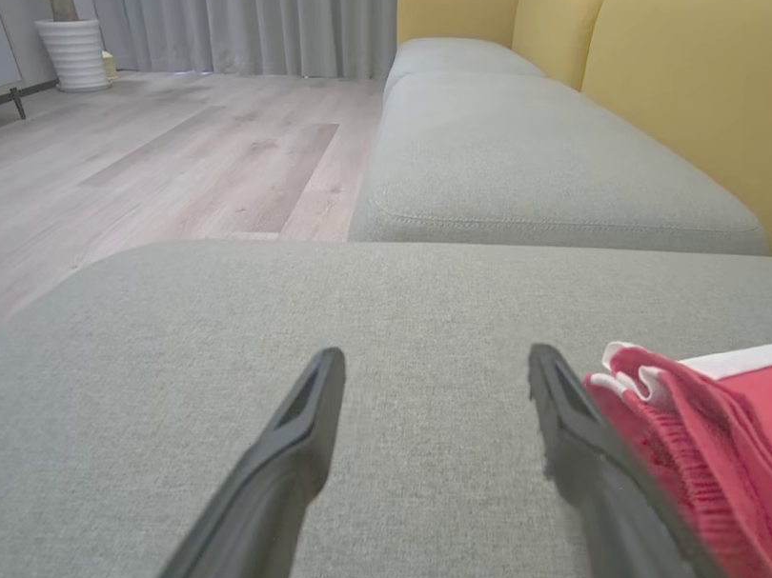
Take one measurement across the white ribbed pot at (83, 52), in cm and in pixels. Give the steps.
True size: about 27.9 cm
Endpoints: (51, 58), (102, 49)
Size in the image = sqrt((102 - 51)^2 + (58 - 49)^2) = 52 px
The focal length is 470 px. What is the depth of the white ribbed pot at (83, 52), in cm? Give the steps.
Distance = focal length * true size / size in the image = 470 * 27.9 / 52 = 252.2 cm
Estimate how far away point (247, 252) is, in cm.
40.8
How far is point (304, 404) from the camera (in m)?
0.09
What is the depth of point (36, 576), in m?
0.17
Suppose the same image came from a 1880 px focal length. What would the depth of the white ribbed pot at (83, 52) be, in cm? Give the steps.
Distance = focal length * true size / size in the image = 1880 * 27.9 / 52 = 1008.7 cm
